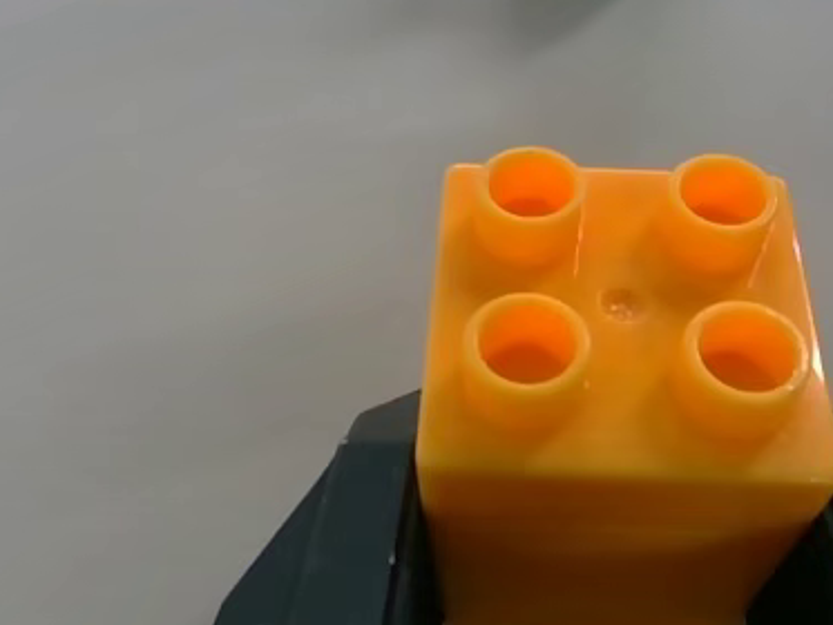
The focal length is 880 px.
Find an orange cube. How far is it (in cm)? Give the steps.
Pixel: (630, 447)
Endpoints: (422, 388), (828, 396)
Span in pixels = sqrt((828 - 422)**2 + (396 - 388)**2) = 406 px
Actual span ~ 3.3 cm
Depth = focal length * actual span / span in pixels = 880 * 3.3 / 406 = 7.2 cm
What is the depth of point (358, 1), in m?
0.156
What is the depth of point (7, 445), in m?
0.107
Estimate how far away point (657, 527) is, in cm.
7.3
